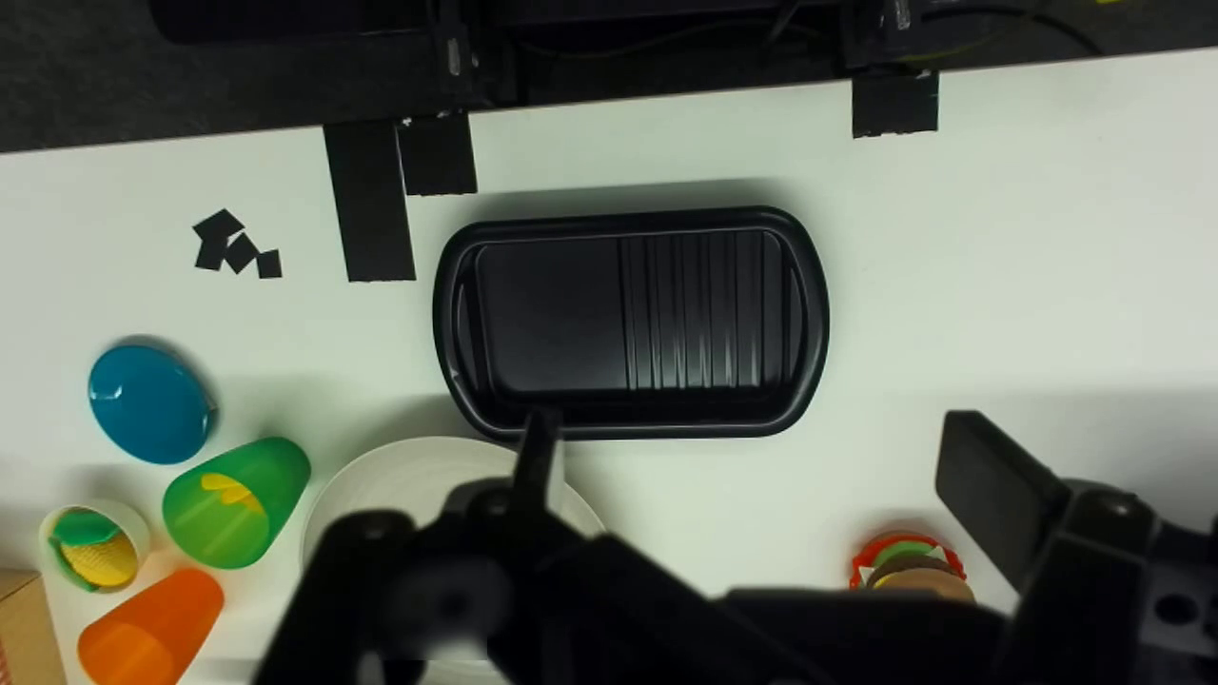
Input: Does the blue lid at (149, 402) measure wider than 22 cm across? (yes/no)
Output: no
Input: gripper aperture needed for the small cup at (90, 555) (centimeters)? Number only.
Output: 8.5
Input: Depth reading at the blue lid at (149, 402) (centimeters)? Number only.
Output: 53.4
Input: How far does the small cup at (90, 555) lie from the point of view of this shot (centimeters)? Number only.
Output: 52.6
